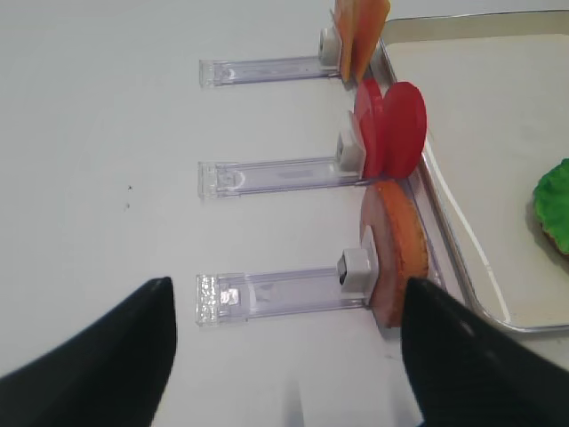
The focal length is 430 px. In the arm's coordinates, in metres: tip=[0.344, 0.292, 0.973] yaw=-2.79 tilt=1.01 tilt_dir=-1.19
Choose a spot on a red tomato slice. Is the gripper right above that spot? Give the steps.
Red tomato slice: pixel (404, 104)
Spot straight below the gripper: (299, 422)
Offset right in the picture ≈ 0.088 m
Offset up in the picture ≈ 0.212 m
Picture right, in the arm's axes = (cos(yaw), sin(yaw)) = (cos(-2.79), sin(-2.79)) = (-0.939, -0.344)
Picture up, in the arm's axes = (-sin(yaw), cos(yaw)) = (0.344, -0.939)
Move = offset right × picture right + offset up × picture up = 0.088 × (-0.939, -0.344) + 0.212 × (0.344, -0.939) = (-0.010, -0.229) m
Goal = tip + move = (0.344, 0.292) + (-0.010, -0.229) = (0.334, 0.063) m
Length of the move = √((-0.010)² + (-0.229)²) = 0.229 m
Lined up (within 0.02 m)? 0.229 ≥ 0.02, so no
